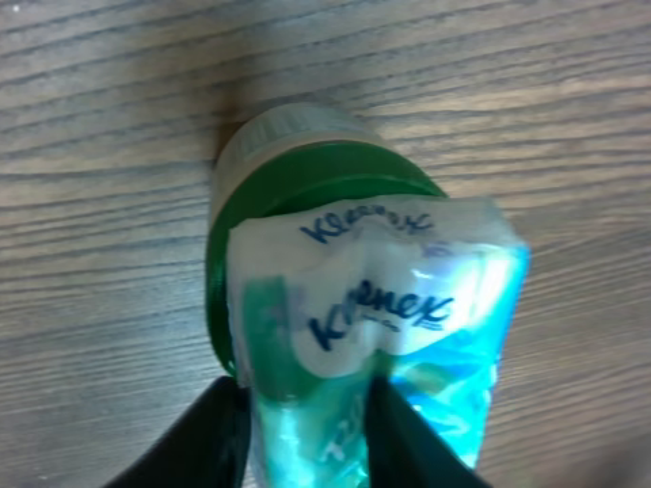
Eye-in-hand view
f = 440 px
When you look at this picture and think about how far things are from the camera, which would you say is nearer, the spot at x=472, y=260 or the spot at x=164, y=300? Answer in JSON.
Answer:
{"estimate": "spot at x=472, y=260"}
Work out whether the spot at x=21, y=195 or the Kleenex pack @ x=408, y=305 is the more distant one. Answer in JSON.
Answer:
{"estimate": "spot at x=21, y=195"}
Could you estimate how far the spot at x=16, y=39 is from the camera (cm)? Answer in JSON.
Answer:
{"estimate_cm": 13.3}
If I'm looking through this camera, how far away is the spot at x=619, y=56 (cm)? Answer in JSON.
Answer:
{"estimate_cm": 17.6}
Where along the depth axis is the spot at x=286, y=418, counting from the camera (cm)? Answer in JSON.
Answer:
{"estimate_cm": 8.0}
what is distance of the spot at x=379, y=214 to the camera
Use cm. Answer in JSON.
Answer:
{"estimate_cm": 8.4}
how far apart the Kleenex pack @ x=408, y=305 and the spot at x=21, y=195
Use cm. Answer in JSON.
Answer:
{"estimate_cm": 15.0}
